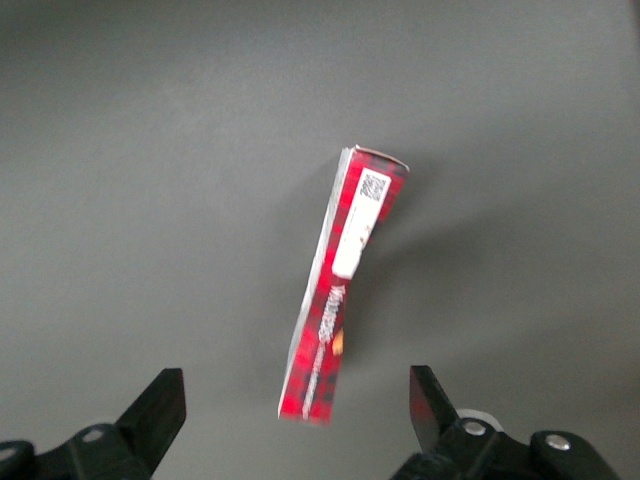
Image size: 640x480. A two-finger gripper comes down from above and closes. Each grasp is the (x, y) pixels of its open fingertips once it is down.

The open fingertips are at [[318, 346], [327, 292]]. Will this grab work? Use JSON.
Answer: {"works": false, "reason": "too_narrow"}

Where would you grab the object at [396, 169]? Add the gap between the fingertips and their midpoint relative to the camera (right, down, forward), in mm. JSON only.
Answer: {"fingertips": [[299, 281], [359, 297]], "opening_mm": 48, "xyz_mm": [5, 34, 298]}

